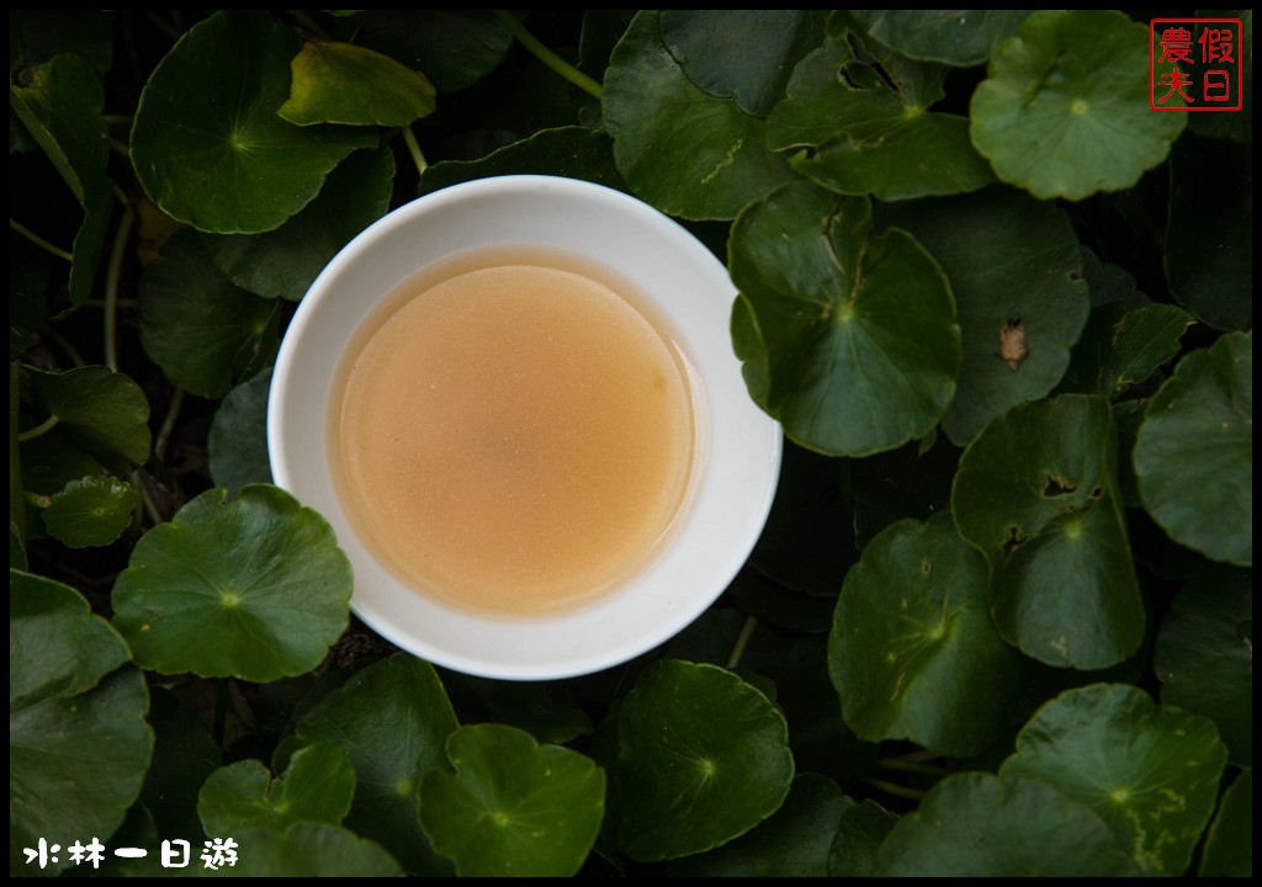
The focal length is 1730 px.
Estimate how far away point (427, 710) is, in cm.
34.4
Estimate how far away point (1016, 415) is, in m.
0.33
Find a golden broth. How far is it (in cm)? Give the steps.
Location: (512, 434)
Opposite edges: (367, 323), (658, 545)
Apparent size = √((658 - 367)² + (545 - 323)²) = 366 px
True size ≈ 7.7 cm
Depth = focal length · true size / apparent size = 1730 · 7.7 / 366 = 36.4 cm
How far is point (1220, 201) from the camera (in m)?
0.35
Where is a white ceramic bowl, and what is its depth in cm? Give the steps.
Location: (715, 414)
Opposite edges: (404, 206), (673, 633)
Apparent size = √((673 - 404)² + (633 - 206)²) = 505 px
True size ≈ 10.1 cm
Depth = focal length · true size / apparent size = 1730 · 10.1 / 505 = 34.6 cm
